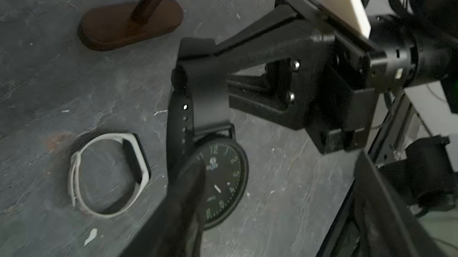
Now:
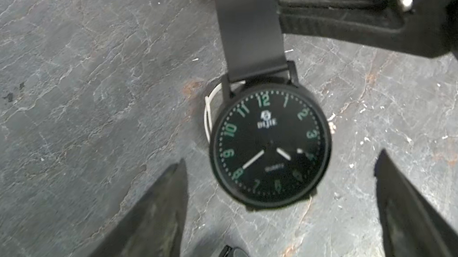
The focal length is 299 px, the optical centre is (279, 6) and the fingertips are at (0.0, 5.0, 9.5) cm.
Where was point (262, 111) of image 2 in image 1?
[211, 157]
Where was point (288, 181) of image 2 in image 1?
[215, 209]
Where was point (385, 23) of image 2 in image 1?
[276, 106]
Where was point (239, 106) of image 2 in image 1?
[198, 153]
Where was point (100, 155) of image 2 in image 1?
out of view
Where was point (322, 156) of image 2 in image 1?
[239, 190]
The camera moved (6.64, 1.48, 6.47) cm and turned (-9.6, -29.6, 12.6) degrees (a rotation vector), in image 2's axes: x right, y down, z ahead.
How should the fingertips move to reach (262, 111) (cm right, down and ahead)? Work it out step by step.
Same point in image 1: (211, 157)
Lens distortion: small
Corrected for the turn = (211, 157) rotated by (9.6, 29.6, -12.6) degrees = (397, 97)
Shift in x = 397 - 262 = 135 px
Pixels from centre = 397 - 279 = 118 px
Depth = (focal length * move right - pixels from centre * move ahead) / shift = (299 * 6.64 - 118 * 6.47) / 135 = (1985.36 - 763.46) / 135 = 1221.9 / 135 = 9.1 cm
Right of the camera: about -0.5 cm
Down from the camera: about 3.0 cm
Offset = (right, down, depth) - fingertips = (-0.5, 3.0, 9.1) - (0.0, 5.0, 9.5) = (-0.5, -2.0, -0.4) cm
If I closed now, would that point be between the fingertips? no
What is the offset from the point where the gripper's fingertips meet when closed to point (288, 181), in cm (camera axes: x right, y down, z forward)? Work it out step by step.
Same point in image 1: (215, 209)
Lens distortion: small
Corrected for the turn = (215, 209) rotated by (9.6, 29.6, -12.6) degrees = (411, 143)
Shift in x = 411 - 288 = 123 px
Pixels from centre = 411 - 279 = 132 px
Depth = (focal length * move right - pixels from centre * move ahead) / shift = (299 * 6.64 - 132 * 6.47) / 123 = (1985.36 - 854.04) / 123 = 1131.32 / 123 = 9.2 cm
Right of the camera: about 0.3 cm
Down from the camera: about 5.1 cm
Offset = (right, down, depth) - fingertips = (0.3, 5.1, 9.2) - (0.0, 5.0, 9.5) = (0.3, 0.1, -0.3) cm
If I closed now, would that point be between the fingertips? yes
